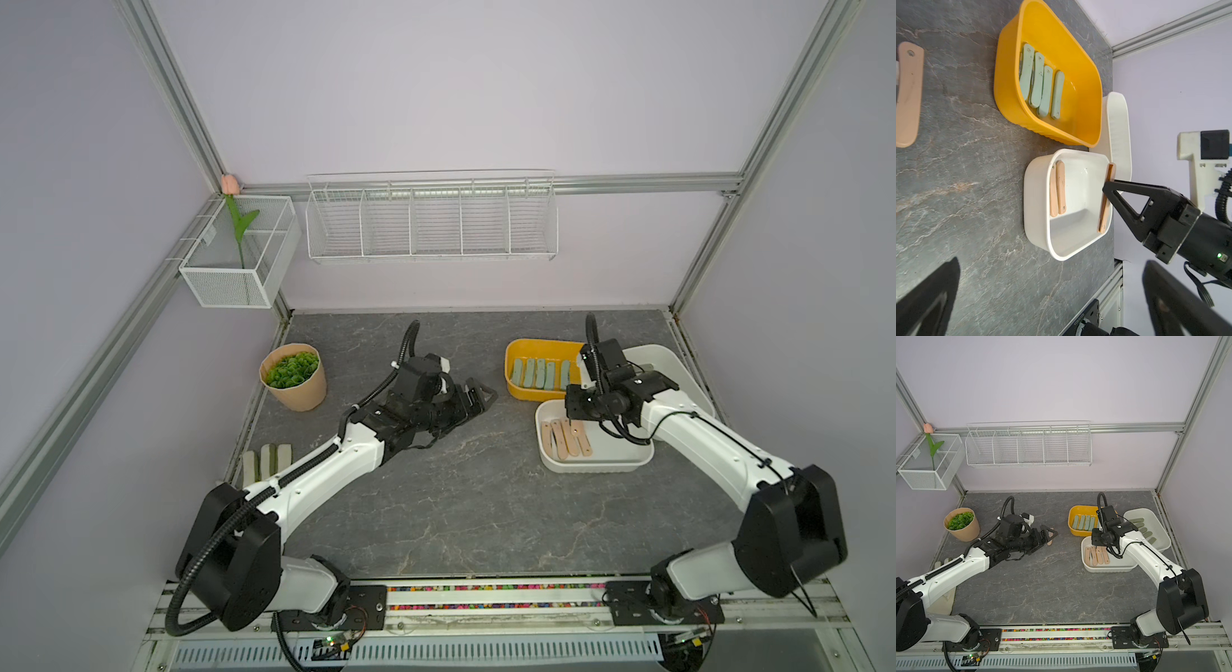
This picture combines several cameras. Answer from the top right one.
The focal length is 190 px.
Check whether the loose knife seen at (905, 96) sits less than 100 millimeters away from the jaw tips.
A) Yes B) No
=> B) No
